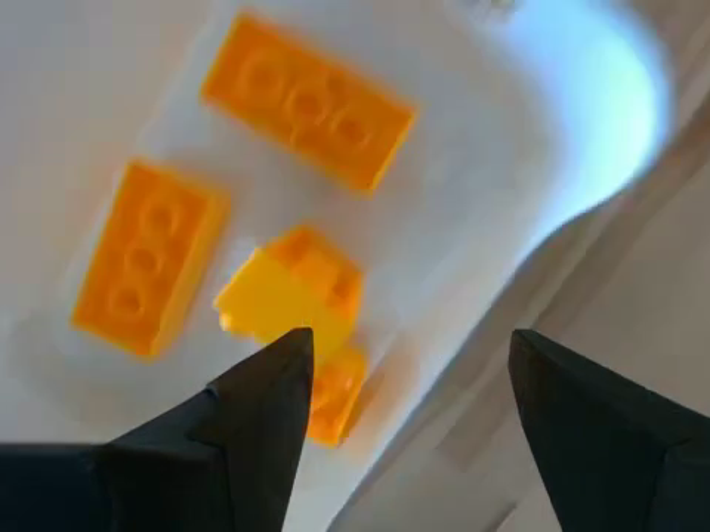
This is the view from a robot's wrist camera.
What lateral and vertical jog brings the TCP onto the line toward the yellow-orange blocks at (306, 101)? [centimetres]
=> 3.3 cm to the left and 5.4 cm up
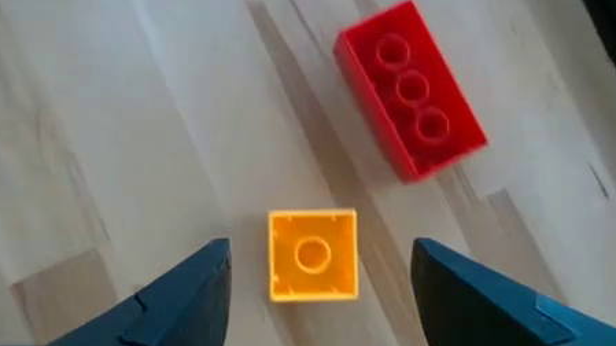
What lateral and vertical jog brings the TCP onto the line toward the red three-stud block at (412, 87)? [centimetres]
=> 3.8 cm to the right and 3.0 cm up
